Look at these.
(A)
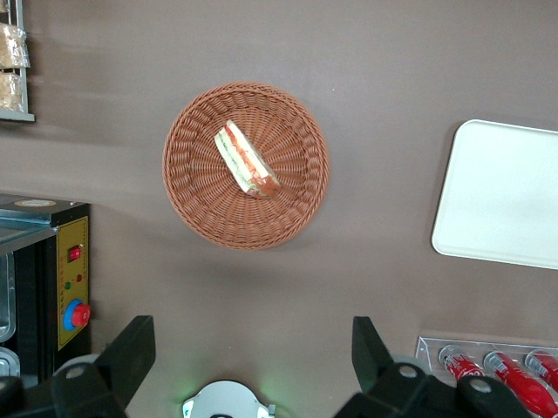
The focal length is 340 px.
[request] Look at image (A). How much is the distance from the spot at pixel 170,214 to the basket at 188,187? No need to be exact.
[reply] around 74 millimetres
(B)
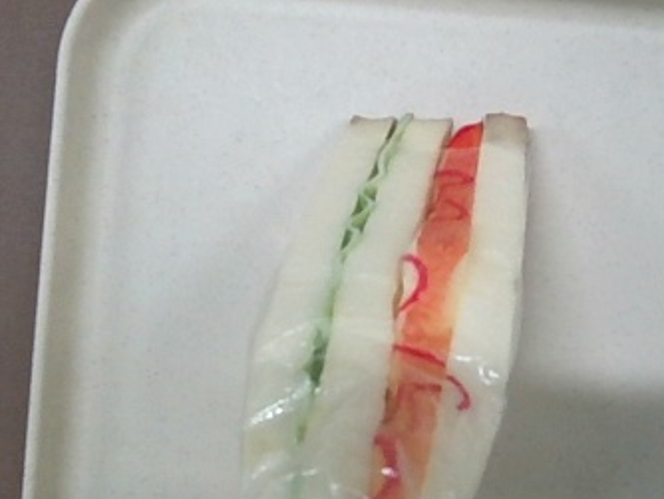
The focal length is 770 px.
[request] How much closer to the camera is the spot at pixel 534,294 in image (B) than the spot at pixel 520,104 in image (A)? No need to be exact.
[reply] 427 millimetres
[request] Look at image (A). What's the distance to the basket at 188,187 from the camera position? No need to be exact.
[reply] around 633 millimetres
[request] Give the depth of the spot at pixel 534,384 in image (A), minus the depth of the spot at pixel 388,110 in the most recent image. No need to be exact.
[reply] 408 millimetres
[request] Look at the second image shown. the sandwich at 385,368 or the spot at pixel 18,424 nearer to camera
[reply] the sandwich at 385,368
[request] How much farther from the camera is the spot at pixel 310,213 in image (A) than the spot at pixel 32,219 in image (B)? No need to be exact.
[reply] 373 millimetres
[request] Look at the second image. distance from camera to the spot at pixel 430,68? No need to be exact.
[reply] around 210 millimetres
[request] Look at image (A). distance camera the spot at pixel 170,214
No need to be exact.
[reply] around 664 millimetres
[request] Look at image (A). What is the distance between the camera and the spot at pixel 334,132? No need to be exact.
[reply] around 636 millimetres
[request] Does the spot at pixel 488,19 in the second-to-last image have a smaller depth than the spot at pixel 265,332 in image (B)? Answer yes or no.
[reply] no
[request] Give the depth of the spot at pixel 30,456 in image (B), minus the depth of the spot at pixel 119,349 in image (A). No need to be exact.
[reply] 102 millimetres
